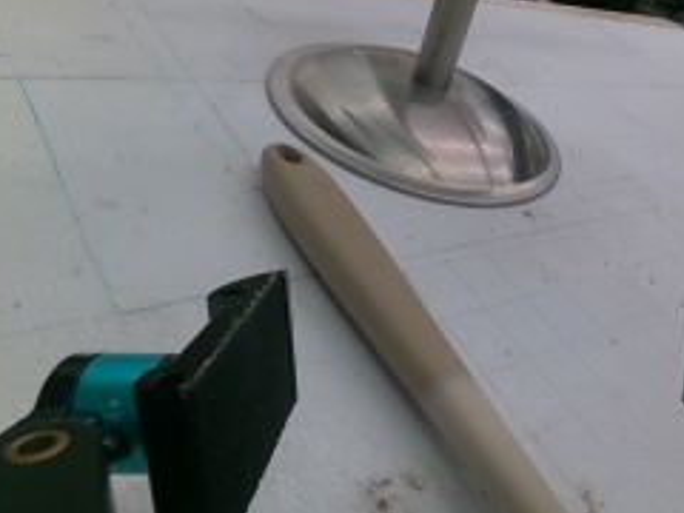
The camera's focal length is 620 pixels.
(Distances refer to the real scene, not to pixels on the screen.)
[request] need distance point (585, 448) to point (84, 272)
Tell me briefly.
[reply] The distance from point (585, 448) to point (84, 272) is 15.1 cm.
[request] Does point (84, 272) appear deeper in the image than point (371, 451)? Return a boolean.
[reply] true
[request] What is the distance between point (9, 72) and point (166, 186), measured point to point? Use a full sentence.
[reply] A straight line from point (9, 72) to point (166, 186) would be 8.4 cm long.
[request] Which has the lower depth value, point (585, 448) or point (212, 357)? Use a full sentence.
[reply] For point (585, 448) versus point (212, 357), closer to the camera is point (212, 357).
[request] When you look at this picture and think about how far things are from the camera, which would you say is nearer, point (542, 511) or point (9, 72)? Use a full sentence.
[reply] Of point (542, 511) and point (9, 72), the one in front from the camera's view is point (542, 511).
[request] For this image, determine the depth of point (166, 186). Tell me briefly.
[reply] The range from the camera to point (166, 186) is 22.2 cm.
[request] Length of the straight line joining point (212, 357) and point (371, 451)? Tell me briefly.
[reply] The distance separating point (212, 357) and point (371, 451) is roughly 9.2 cm.
